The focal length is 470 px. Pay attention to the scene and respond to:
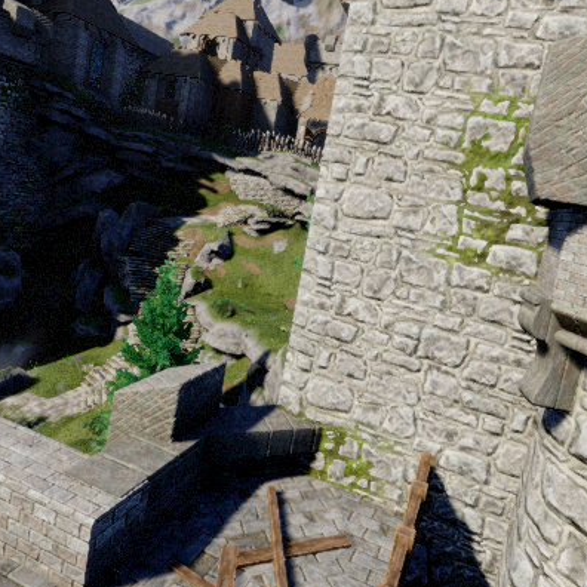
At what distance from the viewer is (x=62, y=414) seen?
24.4 meters

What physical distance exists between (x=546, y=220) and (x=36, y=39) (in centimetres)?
3915

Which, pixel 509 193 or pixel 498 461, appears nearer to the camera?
pixel 509 193

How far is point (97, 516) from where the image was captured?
628 centimetres

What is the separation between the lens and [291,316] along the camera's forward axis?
27.4 meters

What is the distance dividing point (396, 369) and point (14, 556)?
5961 millimetres

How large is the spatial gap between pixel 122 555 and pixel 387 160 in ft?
23.1

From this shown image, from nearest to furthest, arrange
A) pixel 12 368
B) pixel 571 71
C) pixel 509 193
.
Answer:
pixel 571 71, pixel 509 193, pixel 12 368

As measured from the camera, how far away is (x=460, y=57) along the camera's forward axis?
7233mm

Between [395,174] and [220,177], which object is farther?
[220,177]

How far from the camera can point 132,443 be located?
25.6 feet

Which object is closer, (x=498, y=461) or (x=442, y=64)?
(x=442, y=64)

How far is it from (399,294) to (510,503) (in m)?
3.93

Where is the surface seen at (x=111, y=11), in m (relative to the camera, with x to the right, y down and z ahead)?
(-15.38, -24.36, 40.45)

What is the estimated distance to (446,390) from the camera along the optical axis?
8116mm

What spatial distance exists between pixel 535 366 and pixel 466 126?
3936 mm

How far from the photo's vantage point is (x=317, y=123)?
159ft

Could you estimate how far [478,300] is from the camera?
769 cm

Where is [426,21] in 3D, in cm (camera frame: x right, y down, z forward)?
(223, -457, 737)

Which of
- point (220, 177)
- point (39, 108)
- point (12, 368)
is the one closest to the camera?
point (12, 368)

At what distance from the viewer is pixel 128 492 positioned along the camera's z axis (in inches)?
266

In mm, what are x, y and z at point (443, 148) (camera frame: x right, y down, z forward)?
(2542, -2445, 7552)

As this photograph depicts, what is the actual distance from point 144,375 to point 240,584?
13482 mm
